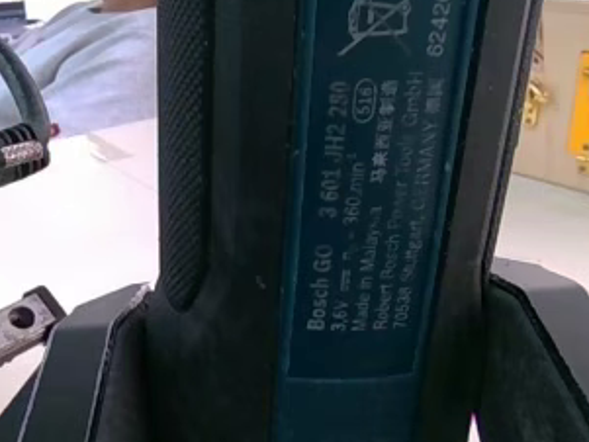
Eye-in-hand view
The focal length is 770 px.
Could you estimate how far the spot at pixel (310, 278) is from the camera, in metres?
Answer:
approximately 0.07 metres
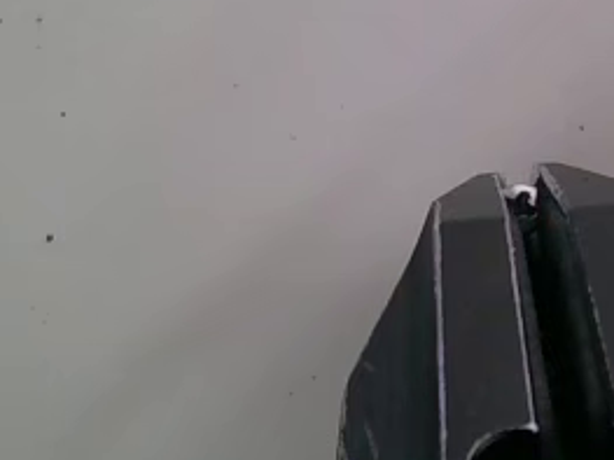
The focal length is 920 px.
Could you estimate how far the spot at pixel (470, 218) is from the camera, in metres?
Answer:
approximately 0.08 metres
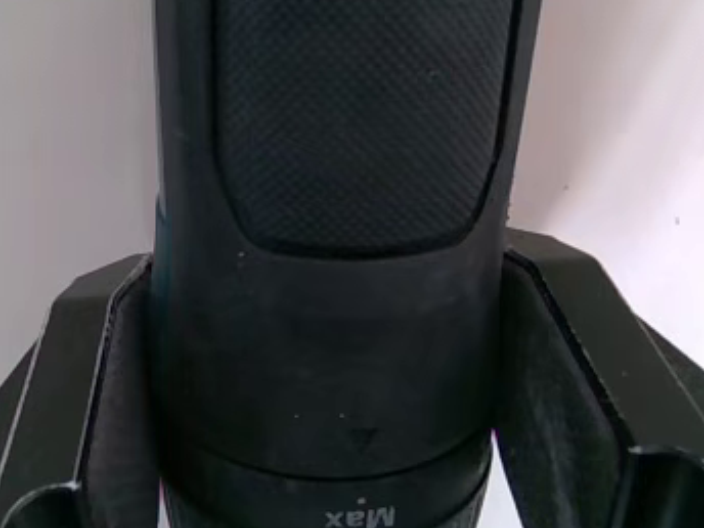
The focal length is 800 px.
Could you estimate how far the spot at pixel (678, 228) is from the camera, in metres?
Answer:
approximately 0.11 metres
